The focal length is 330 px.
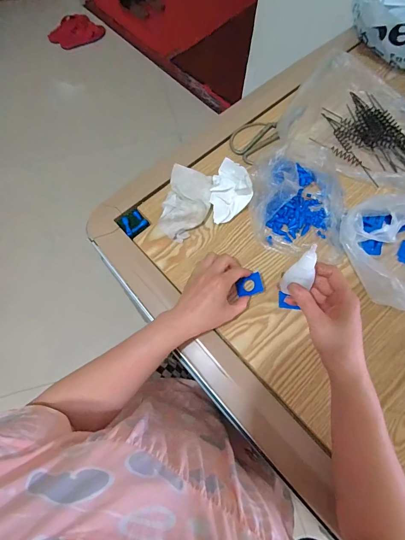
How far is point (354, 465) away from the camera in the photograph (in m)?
0.366

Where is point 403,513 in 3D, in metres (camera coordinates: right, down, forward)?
(0.206, 0.249, 0.333)

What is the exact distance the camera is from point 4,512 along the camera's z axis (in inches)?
8.15

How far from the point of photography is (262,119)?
2.098 ft

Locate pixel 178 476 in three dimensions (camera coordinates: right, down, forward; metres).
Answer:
(-0.023, 0.197, 0.309)

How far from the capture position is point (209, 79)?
196.2 cm

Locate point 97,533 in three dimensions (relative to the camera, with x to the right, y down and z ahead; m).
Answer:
(-0.071, 0.179, 0.221)

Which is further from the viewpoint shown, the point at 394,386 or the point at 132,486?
the point at 394,386

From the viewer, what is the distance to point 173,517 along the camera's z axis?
0.857 feet

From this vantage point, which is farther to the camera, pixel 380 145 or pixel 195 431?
pixel 380 145

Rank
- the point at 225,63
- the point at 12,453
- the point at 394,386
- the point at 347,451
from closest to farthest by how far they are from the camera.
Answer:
the point at 12,453
the point at 347,451
the point at 394,386
the point at 225,63

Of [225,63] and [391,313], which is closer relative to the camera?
[391,313]

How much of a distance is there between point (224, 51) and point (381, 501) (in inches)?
84.87

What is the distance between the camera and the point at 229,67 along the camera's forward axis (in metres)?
1.922

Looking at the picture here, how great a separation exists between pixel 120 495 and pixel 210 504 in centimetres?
8.7

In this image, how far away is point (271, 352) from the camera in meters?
0.476

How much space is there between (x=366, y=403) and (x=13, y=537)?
12.89 inches

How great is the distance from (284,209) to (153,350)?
0.314 m

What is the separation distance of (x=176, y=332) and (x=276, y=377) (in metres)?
0.160

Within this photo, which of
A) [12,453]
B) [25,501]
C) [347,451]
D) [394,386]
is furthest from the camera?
[394,386]

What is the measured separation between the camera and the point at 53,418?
345 millimetres

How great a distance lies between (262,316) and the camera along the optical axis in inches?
19.35

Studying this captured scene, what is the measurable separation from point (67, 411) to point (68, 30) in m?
2.506
